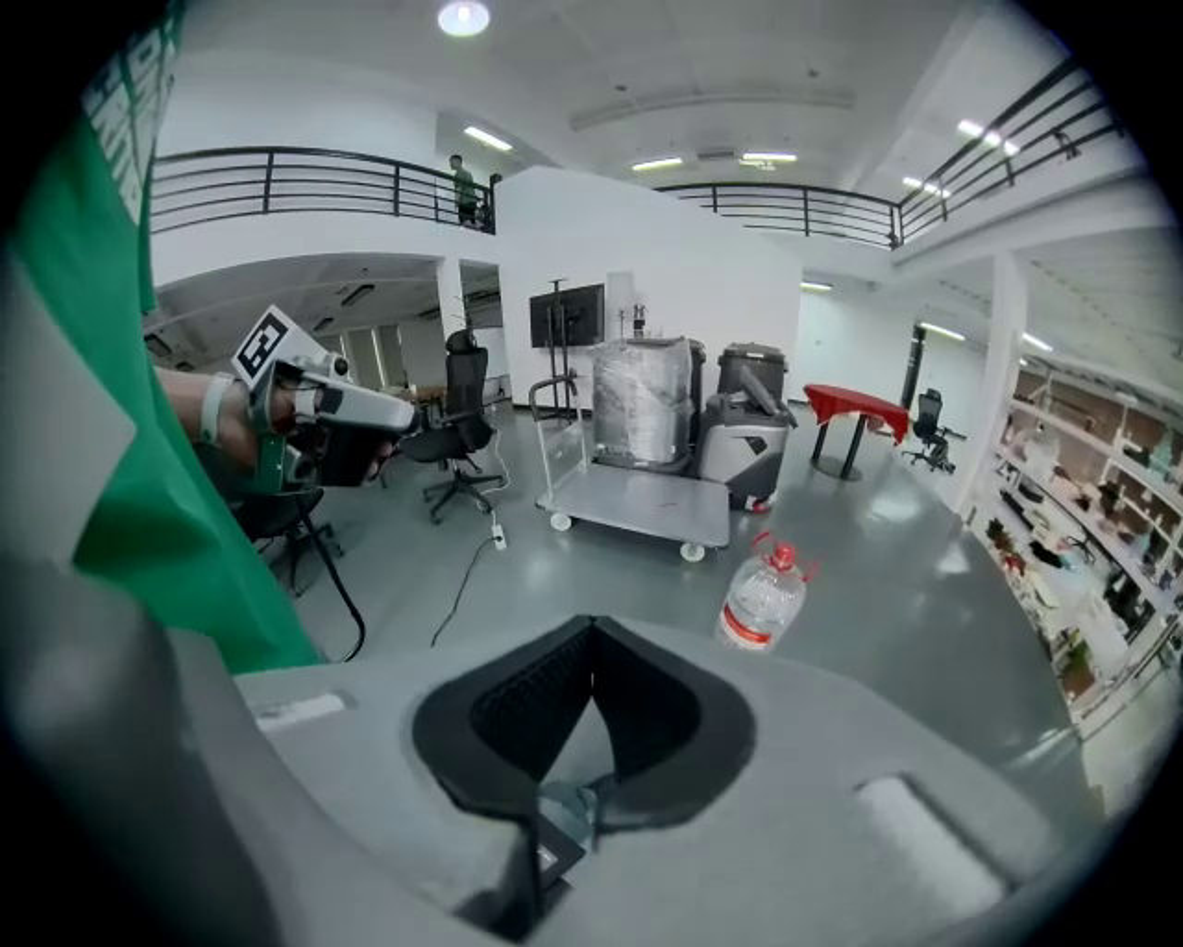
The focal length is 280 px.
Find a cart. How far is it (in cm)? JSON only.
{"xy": [684, 511], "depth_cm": 152.3}
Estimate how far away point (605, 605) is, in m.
1.21
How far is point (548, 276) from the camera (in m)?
3.33
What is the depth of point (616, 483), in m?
1.84
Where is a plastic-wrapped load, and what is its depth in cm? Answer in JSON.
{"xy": [642, 405], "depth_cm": 186.3}
